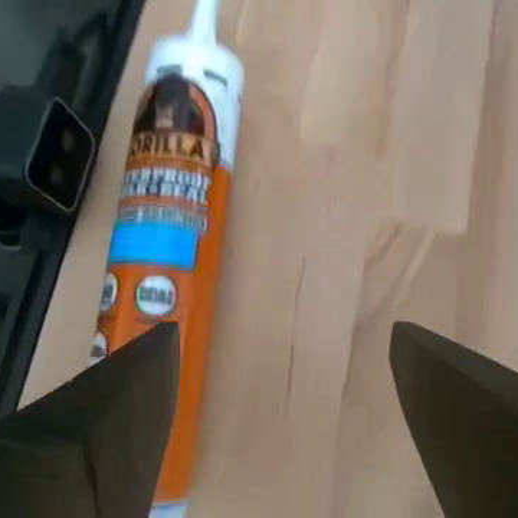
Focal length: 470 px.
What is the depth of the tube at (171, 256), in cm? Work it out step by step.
Actual span ≈ 4.6 cm
Endpoints: (110, 249), (219, 263)
Apparent span = √((219 − 110)² + (263 − 249)²) = 110 px
Distance from the camera = focal length × actual span / apparent span = 470 × 4.6 / 110 = 19.7 cm
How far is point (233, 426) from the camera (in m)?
0.22
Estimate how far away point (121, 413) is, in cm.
6.8
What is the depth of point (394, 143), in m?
0.24
